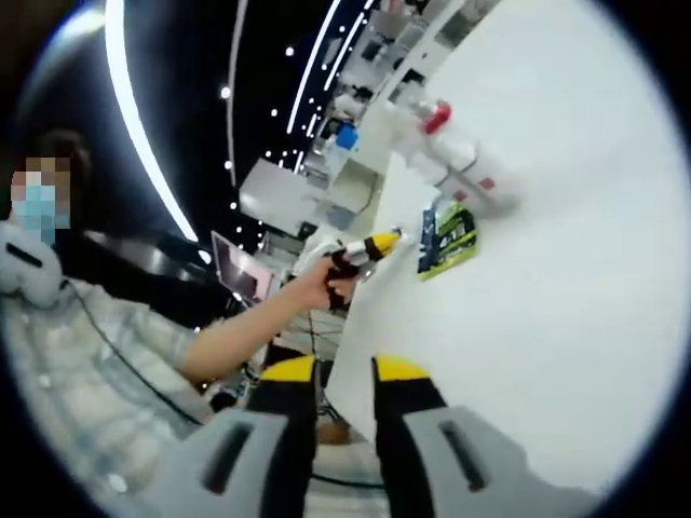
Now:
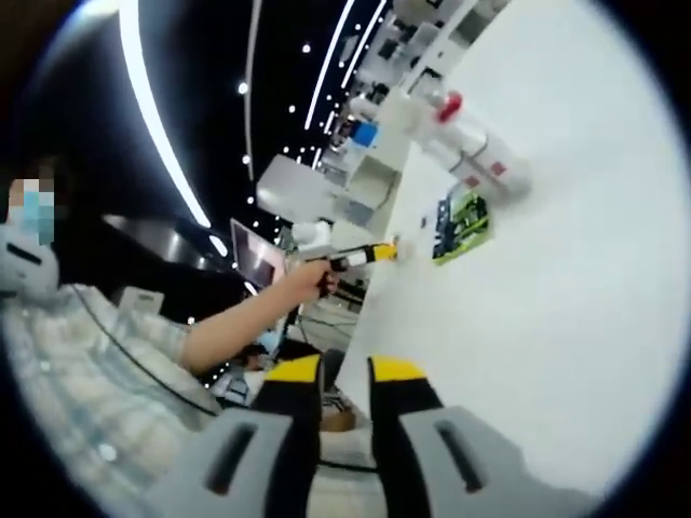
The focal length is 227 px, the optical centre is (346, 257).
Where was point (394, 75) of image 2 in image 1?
[377, 76]
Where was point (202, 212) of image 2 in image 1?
[185, 218]
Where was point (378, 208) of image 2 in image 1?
[360, 212]
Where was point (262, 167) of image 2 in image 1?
[245, 172]
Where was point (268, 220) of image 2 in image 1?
[251, 226]
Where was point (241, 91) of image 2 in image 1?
[223, 95]
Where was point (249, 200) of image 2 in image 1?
[232, 205]
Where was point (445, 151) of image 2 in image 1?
[431, 165]
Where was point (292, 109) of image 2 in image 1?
[274, 113]
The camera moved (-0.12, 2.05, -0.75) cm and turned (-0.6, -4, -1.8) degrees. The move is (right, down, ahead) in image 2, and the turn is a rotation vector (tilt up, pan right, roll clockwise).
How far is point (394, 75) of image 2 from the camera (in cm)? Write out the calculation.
Match in image 1: (377, 76)
Lens distortion: too large to triangulate
Estimated depth ≈ 428.1 cm
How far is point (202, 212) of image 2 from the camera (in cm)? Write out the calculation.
Match in image 1: (185, 218)
Lens distortion: too large to triangulate
Estimated depth ≈ 264.6 cm
